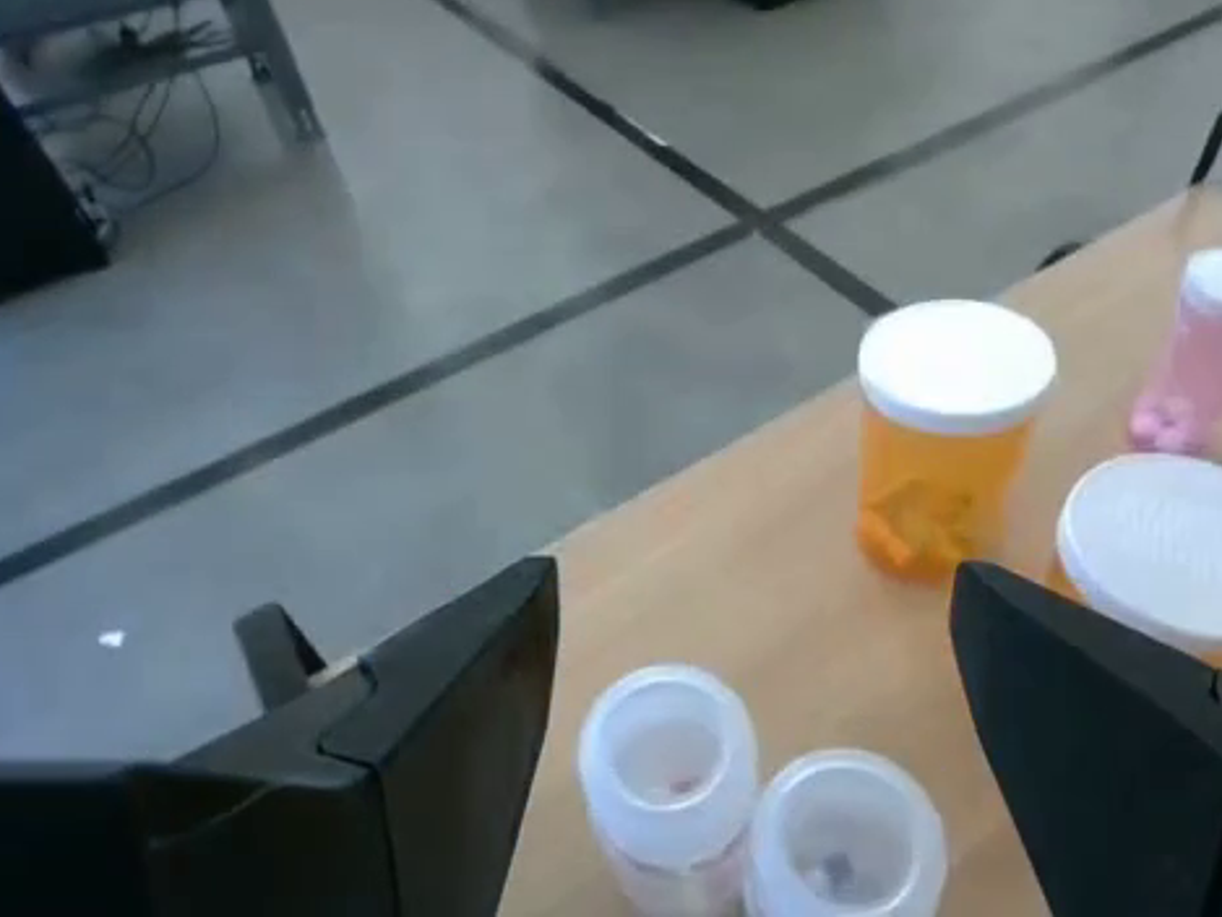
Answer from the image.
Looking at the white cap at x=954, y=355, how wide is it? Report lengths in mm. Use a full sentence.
In reality, the white cap at x=954, y=355 is 44 millimetres wide.
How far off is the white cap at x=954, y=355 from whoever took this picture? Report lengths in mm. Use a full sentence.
The white cap at x=954, y=355 has a depth from the camera of 199 millimetres.
